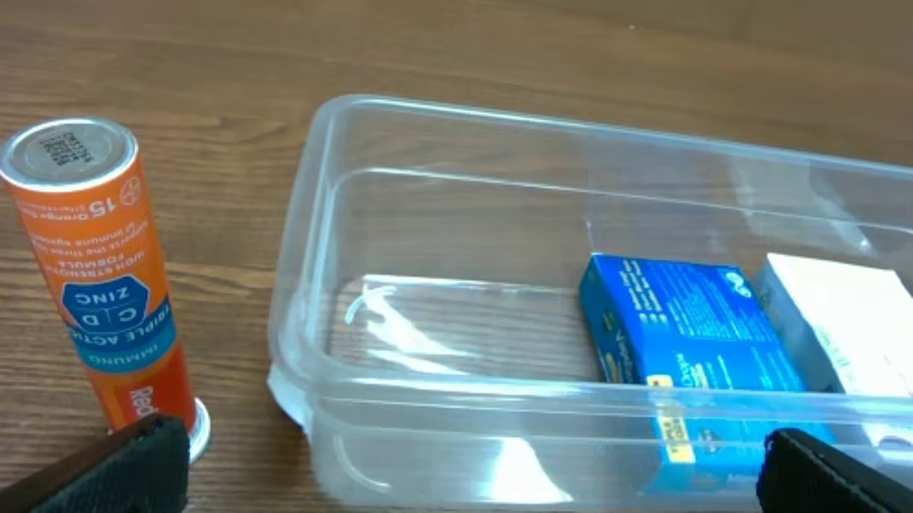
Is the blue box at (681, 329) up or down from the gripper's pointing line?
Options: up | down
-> down
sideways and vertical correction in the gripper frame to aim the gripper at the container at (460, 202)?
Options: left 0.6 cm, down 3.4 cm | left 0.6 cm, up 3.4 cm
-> left 0.6 cm, down 3.4 cm
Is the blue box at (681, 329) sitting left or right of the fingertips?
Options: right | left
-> right
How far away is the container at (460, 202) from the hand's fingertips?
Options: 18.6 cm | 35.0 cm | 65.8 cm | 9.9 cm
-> 18.6 cm
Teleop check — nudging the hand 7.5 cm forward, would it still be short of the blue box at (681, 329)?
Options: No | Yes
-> Yes
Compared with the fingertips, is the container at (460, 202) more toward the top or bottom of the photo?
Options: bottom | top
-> top
